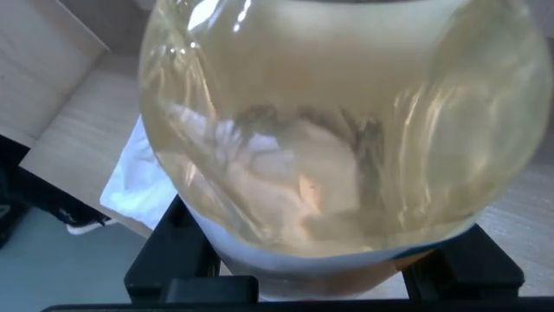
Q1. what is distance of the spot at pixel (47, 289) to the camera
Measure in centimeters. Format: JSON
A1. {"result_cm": 122.0}

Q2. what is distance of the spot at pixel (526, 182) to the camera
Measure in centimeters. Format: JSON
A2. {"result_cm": 33.6}

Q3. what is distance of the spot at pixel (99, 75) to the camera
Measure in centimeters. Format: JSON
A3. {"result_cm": 69.8}

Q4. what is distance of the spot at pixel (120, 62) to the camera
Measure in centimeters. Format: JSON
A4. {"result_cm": 71.3}

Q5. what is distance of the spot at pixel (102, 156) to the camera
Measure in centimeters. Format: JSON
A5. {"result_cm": 56.3}

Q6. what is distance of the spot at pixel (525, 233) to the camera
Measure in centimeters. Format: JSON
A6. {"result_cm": 31.3}

